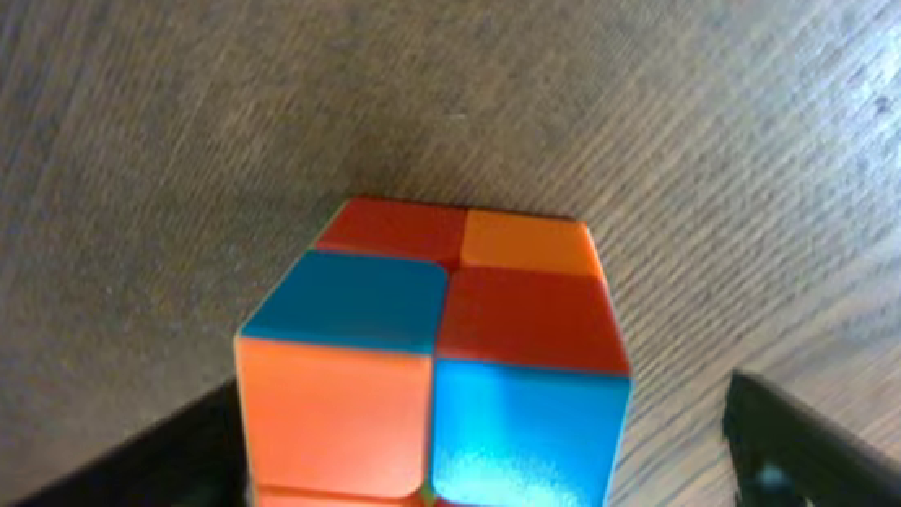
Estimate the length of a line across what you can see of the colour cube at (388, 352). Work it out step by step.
Physical size ≈ 4.8 cm
Endpoints: (236, 352), (623, 352)
Size in pixels = 623 - 236 = 387 px
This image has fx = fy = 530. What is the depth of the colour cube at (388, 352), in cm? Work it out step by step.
Depth = focal length × physical size / size in pixels = 530 × 4.8 / 387 = 6.6 cm
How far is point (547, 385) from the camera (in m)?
0.063
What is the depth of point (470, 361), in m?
0.063
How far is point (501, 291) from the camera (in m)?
0.078
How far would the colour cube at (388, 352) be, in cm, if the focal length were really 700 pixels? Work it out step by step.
Depth = focal length × physical size / size in pixels = 700 × 4.8 / 387 = 8.7 cm
